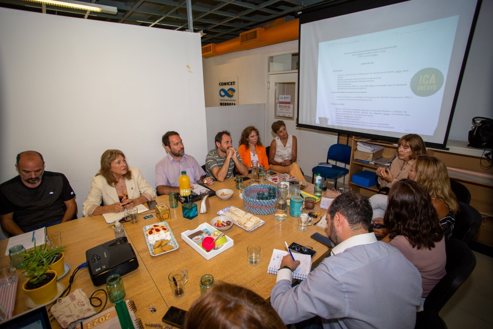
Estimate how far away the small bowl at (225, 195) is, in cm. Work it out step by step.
Endpoints: (215, 193), (233, 193)
Real size ~ 19.3 cm
Size in pixels = 233 - 215 = 18 px
Focal length ~ 230 px
Distance = focal length * real size / size in pixels = 230 * 19.3 / 18 = 246.6 cm
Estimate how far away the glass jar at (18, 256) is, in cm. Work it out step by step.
Endpoints: (17, 244), (17, 268)
Real size ~ 15.5 cm
Size in pixels = 268 - 244 = 24 px
Distance = focal length * real size / size in pixels = 230 * 15.5 / 24 = 148.5 cm
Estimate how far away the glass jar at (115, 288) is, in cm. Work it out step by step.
Endpoints: (111, 274), (119, 302)
Real size ~ 15.7 cm
Size in pixels = sqrt((119 - 111)**2 + (302 - 274)**2) = 29 px
Distance = focal length * real size / size in pixels = 230 * 15.7 / 29 = 124.5 cm
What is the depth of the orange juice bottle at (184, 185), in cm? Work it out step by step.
Endpoints: (183, 170), (186, 202)
Real size ~ 32.5 cm
Size in pixels = sqrt((186 - 183)**2 + (202 - 170)**2) = 32 px
Distance = focal length * real size / size in pixels = 230 * 32.5 / 32 = 233.6 cm
